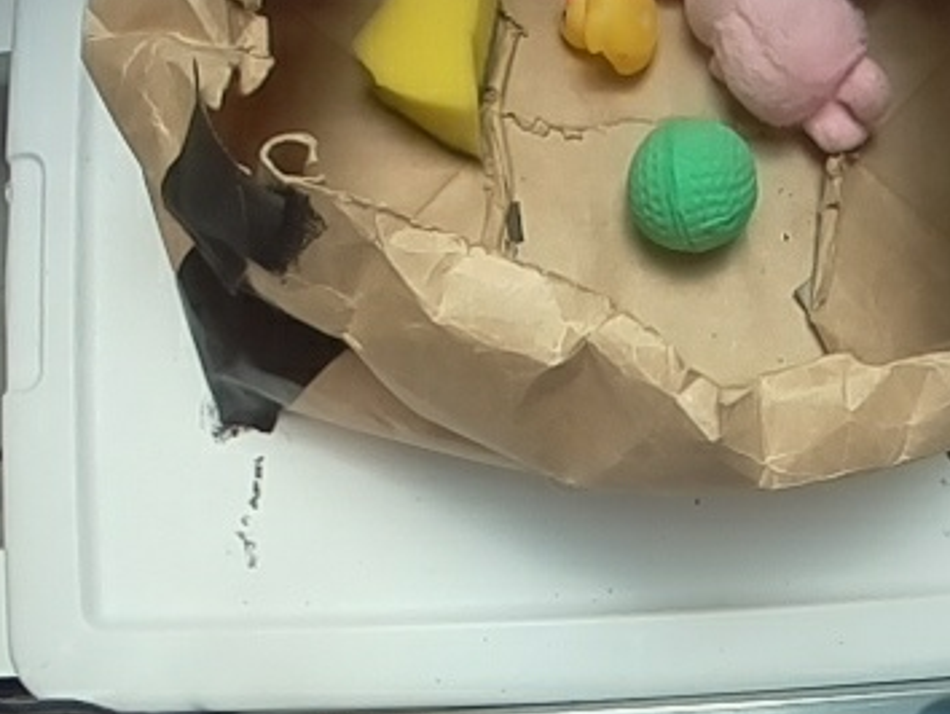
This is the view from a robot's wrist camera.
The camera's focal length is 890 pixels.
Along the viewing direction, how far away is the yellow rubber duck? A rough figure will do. about 275 millimetres
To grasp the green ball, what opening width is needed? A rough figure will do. about 39 millimetres
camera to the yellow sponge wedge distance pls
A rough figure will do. about 266 millimetres
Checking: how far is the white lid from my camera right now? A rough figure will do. about 274 millimetres
